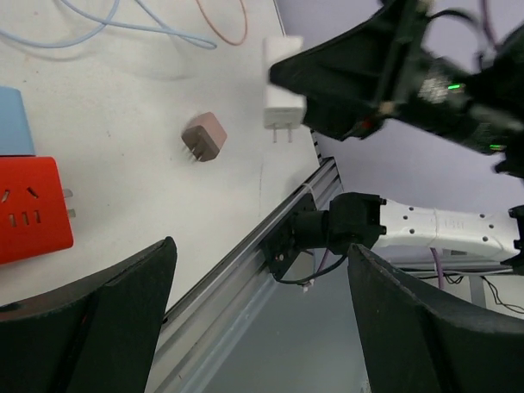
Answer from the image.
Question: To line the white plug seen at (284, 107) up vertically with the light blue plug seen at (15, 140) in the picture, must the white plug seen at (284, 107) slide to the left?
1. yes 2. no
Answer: 1. yes

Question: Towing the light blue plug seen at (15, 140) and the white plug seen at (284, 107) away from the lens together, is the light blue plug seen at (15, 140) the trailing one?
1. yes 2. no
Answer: 1. yes

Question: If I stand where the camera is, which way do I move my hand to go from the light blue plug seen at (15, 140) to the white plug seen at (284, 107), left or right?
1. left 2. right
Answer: 2. right

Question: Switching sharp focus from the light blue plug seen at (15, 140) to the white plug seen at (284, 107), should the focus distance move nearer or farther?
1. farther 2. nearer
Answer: 1. farther

